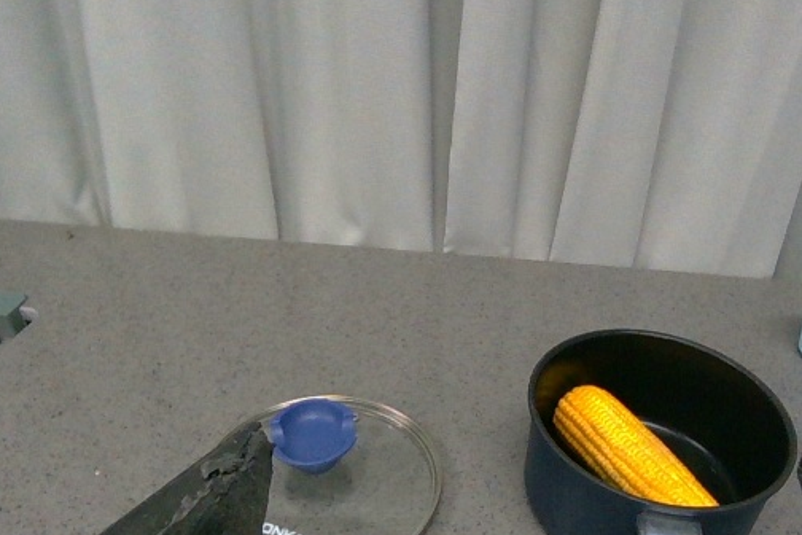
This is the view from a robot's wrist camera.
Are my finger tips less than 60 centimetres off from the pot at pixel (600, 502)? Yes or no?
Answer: Yes
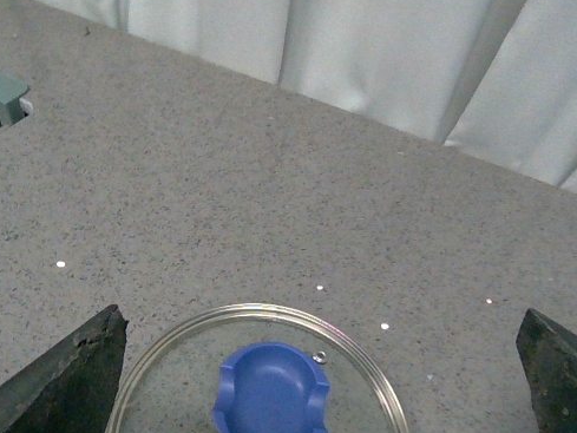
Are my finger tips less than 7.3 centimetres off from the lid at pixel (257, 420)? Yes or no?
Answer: No
